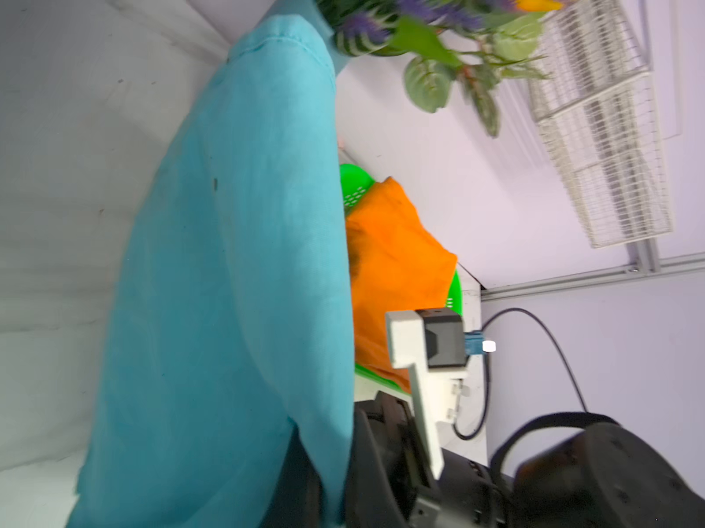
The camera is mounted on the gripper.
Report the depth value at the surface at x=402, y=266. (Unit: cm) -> 49.4
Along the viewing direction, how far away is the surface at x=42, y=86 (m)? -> 0.263
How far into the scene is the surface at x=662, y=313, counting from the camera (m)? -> 0.716
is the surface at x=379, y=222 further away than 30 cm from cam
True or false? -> True
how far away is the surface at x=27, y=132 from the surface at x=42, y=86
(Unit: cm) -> 4.9
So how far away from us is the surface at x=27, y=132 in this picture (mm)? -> 250
